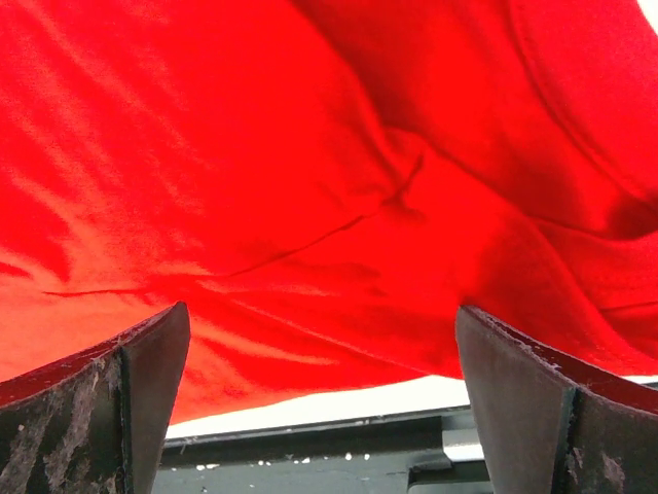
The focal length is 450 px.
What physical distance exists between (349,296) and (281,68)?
0.259 ft

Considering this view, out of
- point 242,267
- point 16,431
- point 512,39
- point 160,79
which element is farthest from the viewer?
point 242,267

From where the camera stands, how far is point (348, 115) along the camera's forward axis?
12.6cm

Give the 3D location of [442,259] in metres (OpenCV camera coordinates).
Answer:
(0.037, 0.004, 0.144)

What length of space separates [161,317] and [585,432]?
0.343ft

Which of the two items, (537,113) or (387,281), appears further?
(387,281)

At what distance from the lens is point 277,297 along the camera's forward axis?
0.550 feet

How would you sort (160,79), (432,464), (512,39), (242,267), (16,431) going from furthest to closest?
(432,464) > (242,267) > (160,79) > (512,39) > (16,431)

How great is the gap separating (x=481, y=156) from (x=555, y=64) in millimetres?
29

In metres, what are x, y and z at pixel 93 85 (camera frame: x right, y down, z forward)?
(-0.074, -0.051, 0.140)

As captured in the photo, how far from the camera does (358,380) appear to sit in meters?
0.18

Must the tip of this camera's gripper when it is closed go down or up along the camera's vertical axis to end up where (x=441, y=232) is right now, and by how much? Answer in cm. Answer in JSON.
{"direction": "up", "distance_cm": 2.6}

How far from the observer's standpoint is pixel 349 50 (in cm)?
11.7

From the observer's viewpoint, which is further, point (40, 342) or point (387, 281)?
point (40, 342)

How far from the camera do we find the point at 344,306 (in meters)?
0.16

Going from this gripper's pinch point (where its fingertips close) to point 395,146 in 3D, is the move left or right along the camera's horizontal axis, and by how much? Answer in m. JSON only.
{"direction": "right", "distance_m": 0.021}

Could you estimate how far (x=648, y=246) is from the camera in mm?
122

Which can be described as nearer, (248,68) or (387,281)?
(248,68)

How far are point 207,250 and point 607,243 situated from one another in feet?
0.42

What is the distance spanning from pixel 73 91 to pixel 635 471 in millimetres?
171

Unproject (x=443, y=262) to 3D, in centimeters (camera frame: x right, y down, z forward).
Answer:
(3.7, 0.5, 14.5)

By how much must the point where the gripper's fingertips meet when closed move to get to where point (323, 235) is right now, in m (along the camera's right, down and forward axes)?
(0.001, -0.025, 0.002)

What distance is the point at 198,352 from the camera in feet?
0.63

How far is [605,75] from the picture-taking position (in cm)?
10.5

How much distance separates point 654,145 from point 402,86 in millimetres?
66

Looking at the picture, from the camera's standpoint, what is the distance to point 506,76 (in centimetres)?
11.2

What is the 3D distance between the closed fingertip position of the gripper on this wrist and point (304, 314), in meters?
0.02
